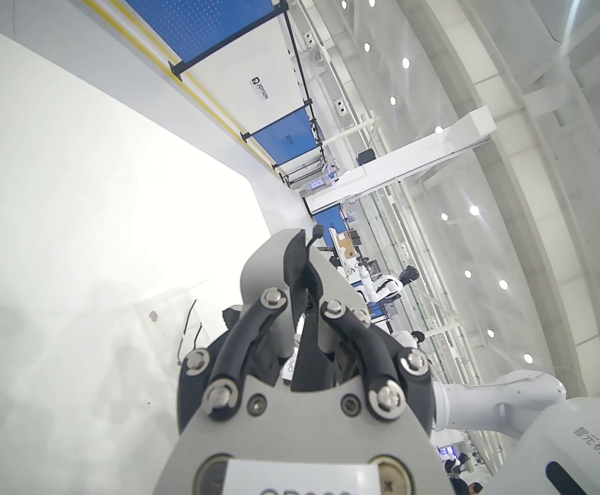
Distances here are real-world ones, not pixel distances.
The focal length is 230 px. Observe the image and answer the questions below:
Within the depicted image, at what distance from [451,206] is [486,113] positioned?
2.105 metres

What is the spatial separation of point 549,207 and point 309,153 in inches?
171.11

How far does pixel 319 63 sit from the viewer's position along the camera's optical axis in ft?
15.639

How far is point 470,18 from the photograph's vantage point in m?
3.046

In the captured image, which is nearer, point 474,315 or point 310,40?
point 310,40

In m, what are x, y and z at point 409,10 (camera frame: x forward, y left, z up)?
(3.638, -1.843, 4.245)

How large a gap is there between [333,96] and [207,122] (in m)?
3.833

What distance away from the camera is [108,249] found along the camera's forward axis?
251 millimetres

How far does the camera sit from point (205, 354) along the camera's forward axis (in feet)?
0.240

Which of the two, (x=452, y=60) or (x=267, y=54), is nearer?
(x=267, y=54)

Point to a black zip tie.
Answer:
(317,233)

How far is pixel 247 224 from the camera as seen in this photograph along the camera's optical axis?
68.9cm

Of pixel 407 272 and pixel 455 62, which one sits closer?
pixel 407 272

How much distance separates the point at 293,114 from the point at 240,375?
400.3cm

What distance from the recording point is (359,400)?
6.0 centimetres

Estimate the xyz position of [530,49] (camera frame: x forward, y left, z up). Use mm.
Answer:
(2469, -2920, 2586)

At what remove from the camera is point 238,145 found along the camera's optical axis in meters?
3.218

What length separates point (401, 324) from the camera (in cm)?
577.9
